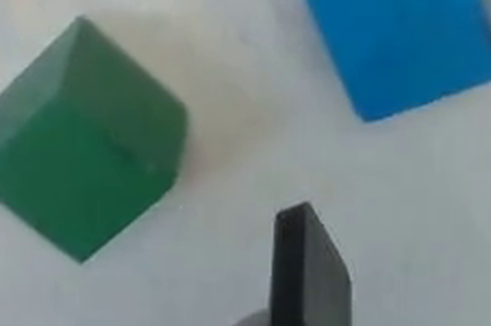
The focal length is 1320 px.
Q1. Judging by the image, how wide do you think the green block is in millimetres?
A1. 66 millimetres, roughly.

Q2. At what distance from the camera does the green block appear in millimetres?
A2. Maybe 425 millimetres.

